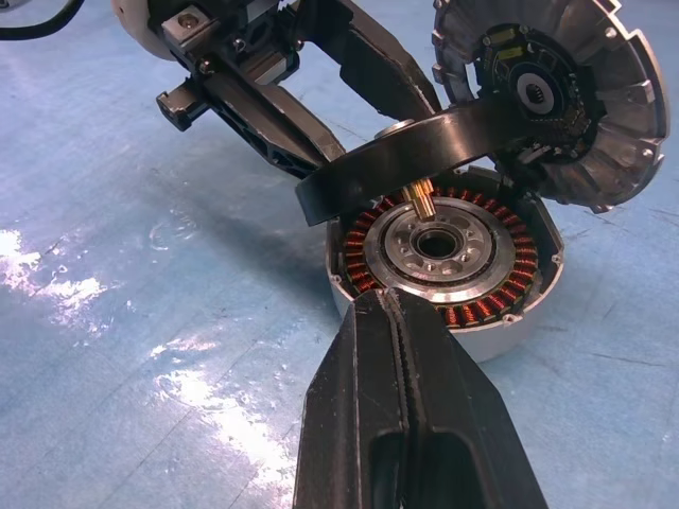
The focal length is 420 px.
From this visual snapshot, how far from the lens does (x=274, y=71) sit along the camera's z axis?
6.78 inches

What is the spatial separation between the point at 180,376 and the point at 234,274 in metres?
0.057

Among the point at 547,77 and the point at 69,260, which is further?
the point at 69,260

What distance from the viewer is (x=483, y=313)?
6.08 inches

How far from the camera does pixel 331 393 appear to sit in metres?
0.066

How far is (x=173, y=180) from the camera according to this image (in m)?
0.259

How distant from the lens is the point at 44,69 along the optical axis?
0.364 meters

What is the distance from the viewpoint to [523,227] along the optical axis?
17.2cm

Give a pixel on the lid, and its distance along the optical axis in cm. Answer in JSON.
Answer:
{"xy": [562, 84], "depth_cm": 11.7}

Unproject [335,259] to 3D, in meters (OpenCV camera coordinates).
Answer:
(0.000, 0.003, 0.182)

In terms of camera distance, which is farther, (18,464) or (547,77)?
(18,464)

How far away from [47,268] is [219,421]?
0.432 feet

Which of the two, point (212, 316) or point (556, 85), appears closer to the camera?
point (556, 85)

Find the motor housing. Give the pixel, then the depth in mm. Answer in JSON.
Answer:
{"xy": [440, 248], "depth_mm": 179}

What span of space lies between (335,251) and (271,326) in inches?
1.80

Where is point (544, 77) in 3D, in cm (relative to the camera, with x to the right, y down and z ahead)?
(6.1, -5.1, 12.0)

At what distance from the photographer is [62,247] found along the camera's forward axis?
22.5 cm

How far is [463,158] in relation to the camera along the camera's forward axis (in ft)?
0.394

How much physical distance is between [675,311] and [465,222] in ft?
0.336
